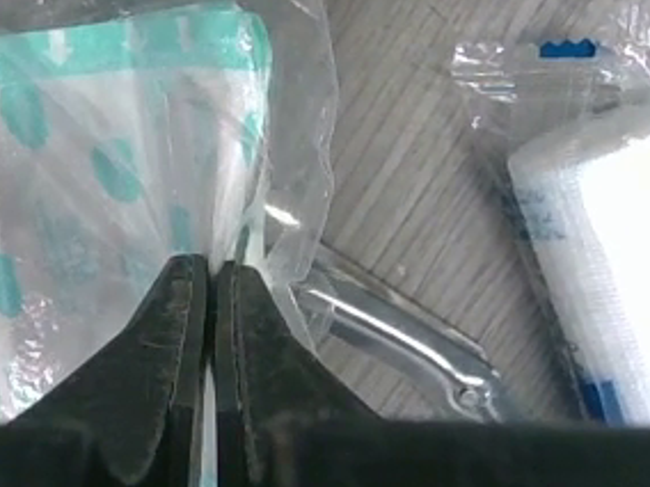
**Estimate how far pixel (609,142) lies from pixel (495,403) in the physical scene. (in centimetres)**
6.1 centimetres

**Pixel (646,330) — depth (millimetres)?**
154 millimetres

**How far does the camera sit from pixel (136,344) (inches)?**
4.1 inches

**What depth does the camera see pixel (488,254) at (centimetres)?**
17.9 centimetres

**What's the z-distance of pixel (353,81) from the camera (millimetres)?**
168 millimetres

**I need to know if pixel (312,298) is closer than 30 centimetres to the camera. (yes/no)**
yes

